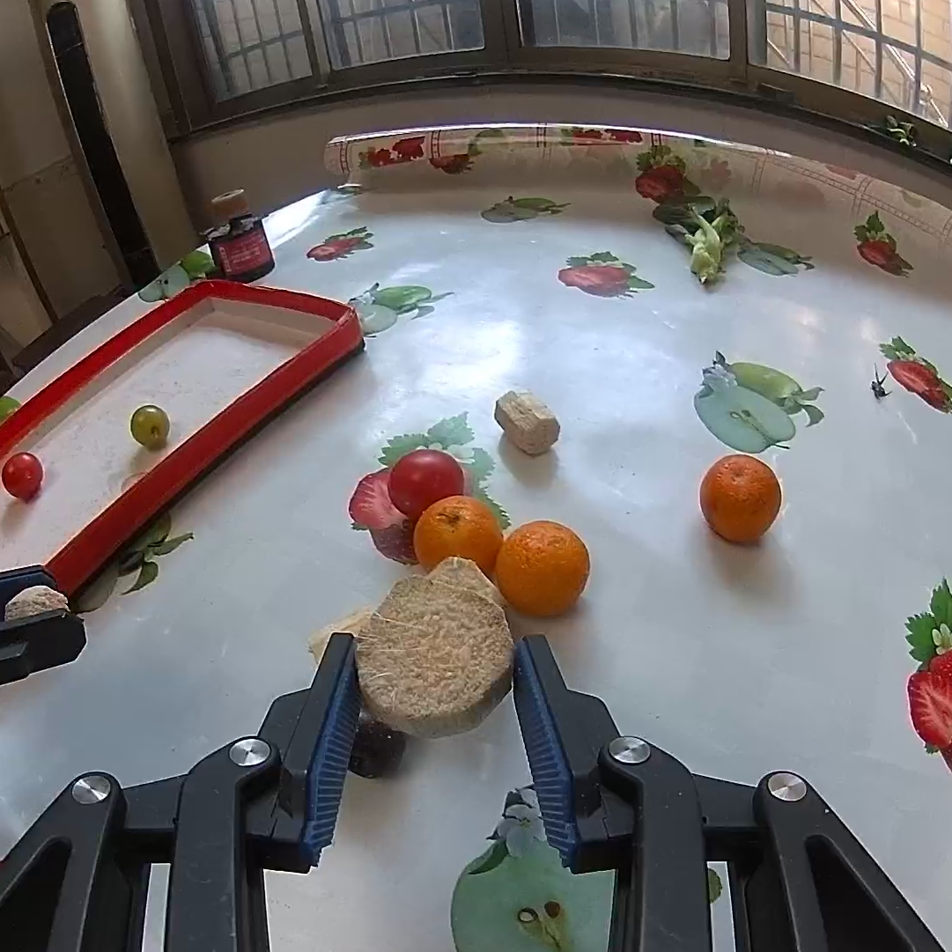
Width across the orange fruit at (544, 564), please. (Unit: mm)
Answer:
About 32 millimetres.
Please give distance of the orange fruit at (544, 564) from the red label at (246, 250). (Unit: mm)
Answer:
The distance is about 436 millimetres.
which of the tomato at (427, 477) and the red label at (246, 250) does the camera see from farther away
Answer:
The red label, it's more distant.
